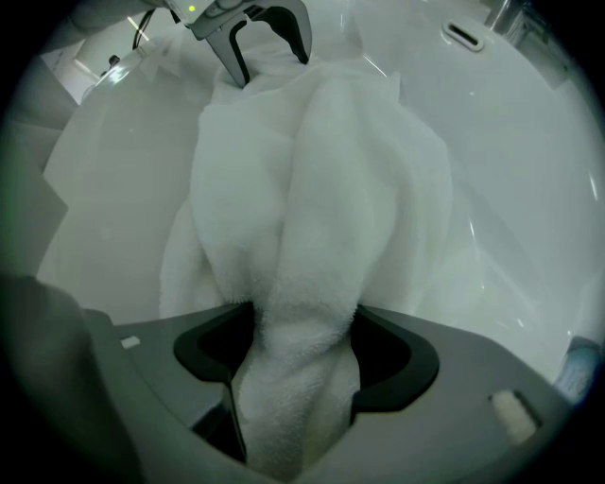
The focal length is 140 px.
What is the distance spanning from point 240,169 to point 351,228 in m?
0.074

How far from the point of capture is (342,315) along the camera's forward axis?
0.069 m

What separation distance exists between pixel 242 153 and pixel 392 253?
116mm

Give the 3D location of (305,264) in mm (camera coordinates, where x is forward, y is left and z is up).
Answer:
(71, -2, -14)

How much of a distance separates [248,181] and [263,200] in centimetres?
1.6

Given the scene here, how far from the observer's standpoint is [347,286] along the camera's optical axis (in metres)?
0.072

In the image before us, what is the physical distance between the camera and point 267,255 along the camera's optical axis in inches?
2.94

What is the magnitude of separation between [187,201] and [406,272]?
15.5cm

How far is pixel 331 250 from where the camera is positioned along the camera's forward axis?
7.2cm

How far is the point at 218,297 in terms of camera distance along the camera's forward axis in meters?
0.074

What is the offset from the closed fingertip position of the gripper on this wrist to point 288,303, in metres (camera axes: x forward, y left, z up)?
(-0.038, 0.000, 0.018)

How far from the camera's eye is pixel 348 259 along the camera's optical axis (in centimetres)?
7.3

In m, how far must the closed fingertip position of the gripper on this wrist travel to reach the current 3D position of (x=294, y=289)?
0.046

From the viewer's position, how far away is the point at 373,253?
80mm

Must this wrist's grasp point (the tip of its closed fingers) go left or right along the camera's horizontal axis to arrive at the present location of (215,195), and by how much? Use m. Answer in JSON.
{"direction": "left", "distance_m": 0.046}

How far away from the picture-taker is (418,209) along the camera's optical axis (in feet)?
0.280

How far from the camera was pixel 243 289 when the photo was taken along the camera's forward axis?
0.253ft

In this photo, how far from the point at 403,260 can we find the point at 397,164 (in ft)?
0.219

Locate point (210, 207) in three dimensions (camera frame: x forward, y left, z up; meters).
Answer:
(0.076, 0.056, 0.018)

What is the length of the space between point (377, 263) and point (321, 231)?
1.69 inches

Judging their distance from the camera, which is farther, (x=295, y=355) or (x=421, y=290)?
(x=421, y=290)

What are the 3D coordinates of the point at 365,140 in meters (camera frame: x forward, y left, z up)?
(0.084, -0.044, 0.068)

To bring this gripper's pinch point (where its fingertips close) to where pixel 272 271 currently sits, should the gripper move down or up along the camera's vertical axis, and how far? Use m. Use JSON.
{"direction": "up", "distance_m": 0.034}
